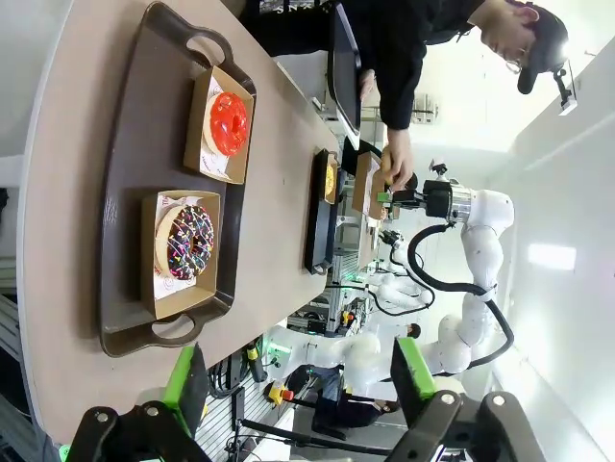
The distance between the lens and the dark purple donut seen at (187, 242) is 399mm.
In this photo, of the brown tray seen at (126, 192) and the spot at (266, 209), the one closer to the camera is the brown tray seen at (126, 192).
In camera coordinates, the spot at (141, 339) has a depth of 361mm.
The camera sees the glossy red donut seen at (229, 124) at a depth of 462mm.
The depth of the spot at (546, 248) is 2776mm.
